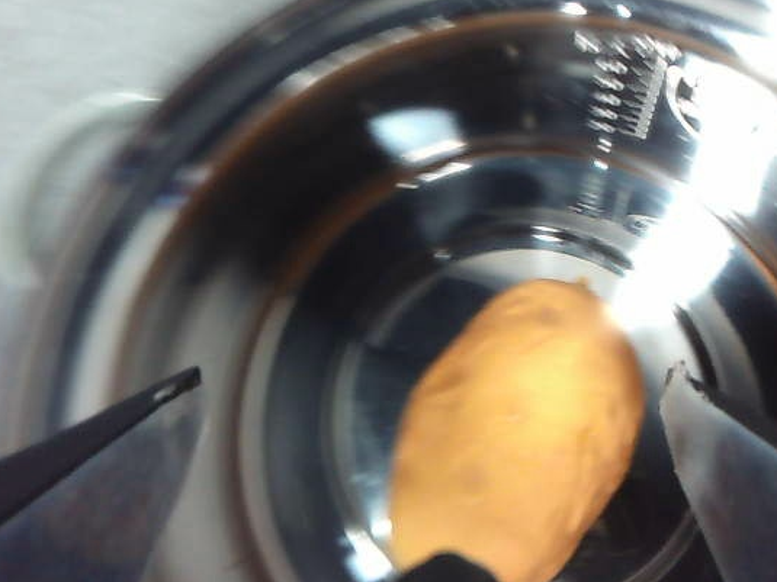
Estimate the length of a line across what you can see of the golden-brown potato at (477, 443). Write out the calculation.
Actual span ~ 6.1 cm
Edge pixels: (396, 430), (627, 467)
Span in the image = sqrt((627 - 396)**2 + (467 - 430)**2) = 234 px
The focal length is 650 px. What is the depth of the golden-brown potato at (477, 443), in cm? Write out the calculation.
Depth = focal length * actual span / span in the image = 650 * 6.1 / 234 = 16.9 cm
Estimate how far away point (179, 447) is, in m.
0.117
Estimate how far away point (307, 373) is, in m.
0.240
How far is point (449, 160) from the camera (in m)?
0.237
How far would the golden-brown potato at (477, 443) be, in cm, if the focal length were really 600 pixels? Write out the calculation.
Depth = focal length * actual span / span in the image = 600 * 6.1 / 234 = 15.6 cm
